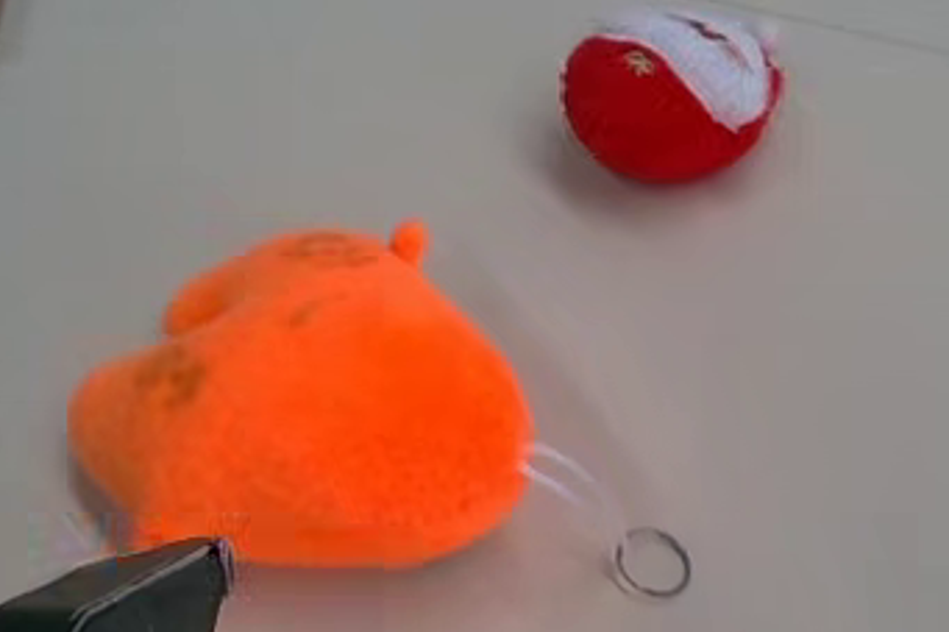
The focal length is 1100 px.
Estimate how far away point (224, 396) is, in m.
0.211
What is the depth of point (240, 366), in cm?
21.3
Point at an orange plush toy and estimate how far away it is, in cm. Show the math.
Pixel: (324, 413)
Endpoints: (128, 539), (473, 324)
Apparent span = √((473 - 128)² + (539 - 324)²) = 407 px
Real span ≈ 8.3 cm
Depth = focal length · real span / apparent span = 1100 · 8.3 / 407 = 22.4 cm
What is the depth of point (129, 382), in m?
0.229
